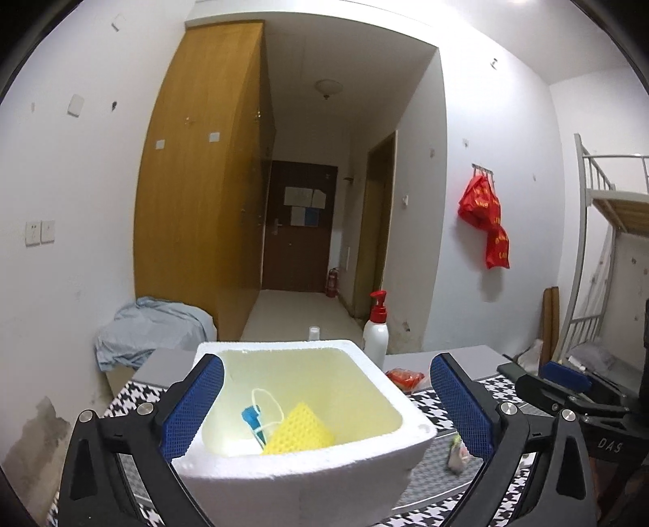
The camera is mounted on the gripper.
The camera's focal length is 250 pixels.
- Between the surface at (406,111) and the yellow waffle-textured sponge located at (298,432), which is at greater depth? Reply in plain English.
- Of the surface at (406,111) and the yellow waffle-textured sponge located at (298,432), the one with the larger depth is the surface at (406,111).
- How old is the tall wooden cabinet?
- The photo can't show how old the cabinet is, so I can't tell.
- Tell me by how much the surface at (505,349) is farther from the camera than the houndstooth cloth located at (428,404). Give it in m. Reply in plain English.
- The depth gap between the houndstooth cloth located at (428,404) and the farther surface at (505,349) is 1.25 meters.
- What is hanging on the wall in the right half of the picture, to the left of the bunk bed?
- Red plastic bags are hanging there from a hook rack.
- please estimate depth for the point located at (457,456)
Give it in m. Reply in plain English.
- From the lens, the point located at (457,456) is about 0.24 meters away.
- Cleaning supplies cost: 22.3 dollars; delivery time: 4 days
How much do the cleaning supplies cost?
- The cleaning supplies cost 22.3 dollars.
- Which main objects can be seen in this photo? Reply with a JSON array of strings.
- ["white foam box", "yellow sponge", "white bottle with red top", "red bags", "wooden cabinet", "door", "fire extinguisher", "bunk bed", "light switches", "patterned cloth", "black grippers with blue pads"]
